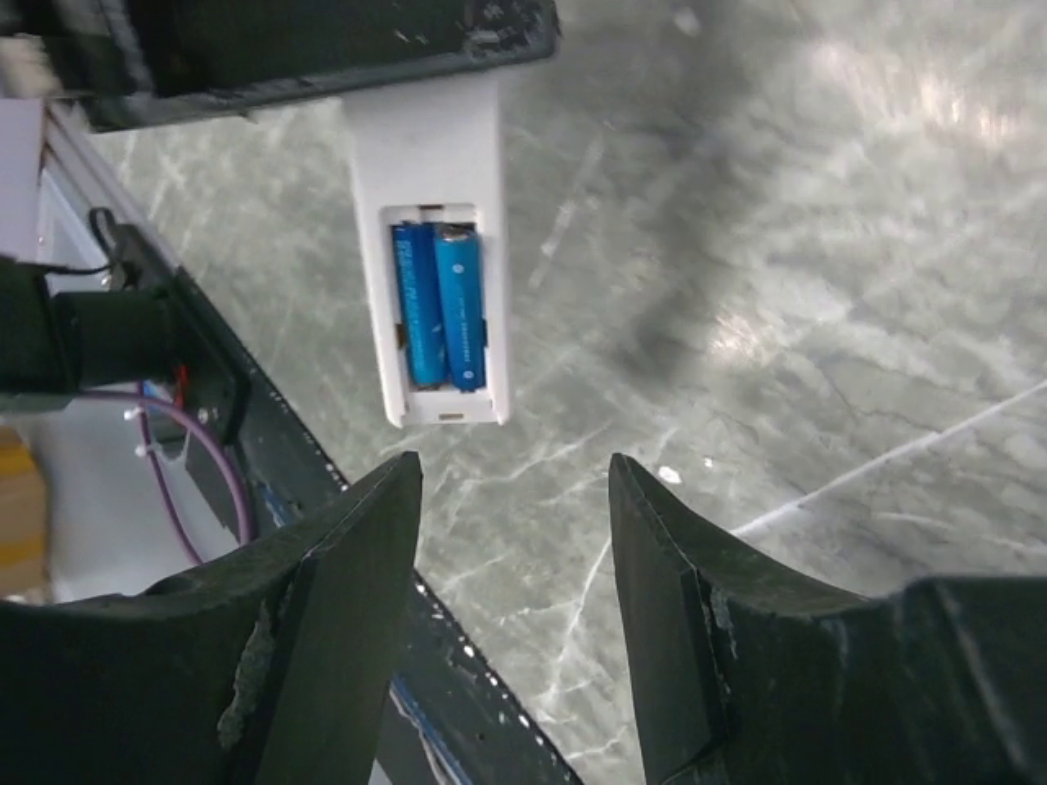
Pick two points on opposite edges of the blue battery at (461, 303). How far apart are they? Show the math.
Actual span ~ 4.3 cm
Edges: (455, 225), (469, 389)
Span in the image = sqrt((469 - 455)**2 + (389 - 225)**2) = 165 px
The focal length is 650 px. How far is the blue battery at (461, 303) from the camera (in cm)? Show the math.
Distance from the camera = focal length * actual span / span in the image = 650 * 4.3 / 165 = 16.9 cm
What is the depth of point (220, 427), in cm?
40.5
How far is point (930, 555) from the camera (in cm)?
17.1
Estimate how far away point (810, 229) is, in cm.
18.0
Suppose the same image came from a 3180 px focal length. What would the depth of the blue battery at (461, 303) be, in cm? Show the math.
Distance from the camera = focal length * actual span / span in the image = 3180 * 4.3 / 165 = 82.9 cm
